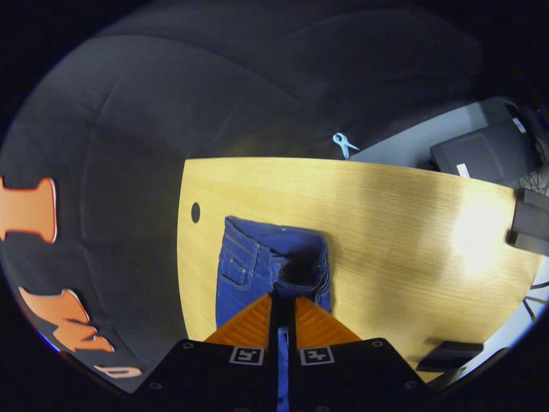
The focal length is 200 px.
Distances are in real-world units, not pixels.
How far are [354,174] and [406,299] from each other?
15.8cm

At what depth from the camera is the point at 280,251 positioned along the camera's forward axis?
0.791 feet

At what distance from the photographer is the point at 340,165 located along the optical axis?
0.660 ft

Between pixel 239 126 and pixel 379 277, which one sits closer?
pixel 379 277

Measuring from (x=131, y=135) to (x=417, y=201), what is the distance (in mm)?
630

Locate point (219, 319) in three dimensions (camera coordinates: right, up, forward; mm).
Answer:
(-128, -294, 363)

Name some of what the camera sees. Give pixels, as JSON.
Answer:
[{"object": "waist", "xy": [302, 271]}]

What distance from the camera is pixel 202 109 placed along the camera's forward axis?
1.593ft

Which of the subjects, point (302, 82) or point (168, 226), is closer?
point (302, 82)

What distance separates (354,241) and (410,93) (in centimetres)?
66.2

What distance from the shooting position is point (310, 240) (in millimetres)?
216

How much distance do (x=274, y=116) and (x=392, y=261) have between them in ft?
2.04

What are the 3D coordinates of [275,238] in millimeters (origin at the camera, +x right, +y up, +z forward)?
(1, -48, 249)

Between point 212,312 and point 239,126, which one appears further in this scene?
point 239,126

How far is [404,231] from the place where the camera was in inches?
5.95

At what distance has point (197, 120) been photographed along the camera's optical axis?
0.51m

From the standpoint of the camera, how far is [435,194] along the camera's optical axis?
0.428 feet

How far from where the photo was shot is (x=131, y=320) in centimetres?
44.6
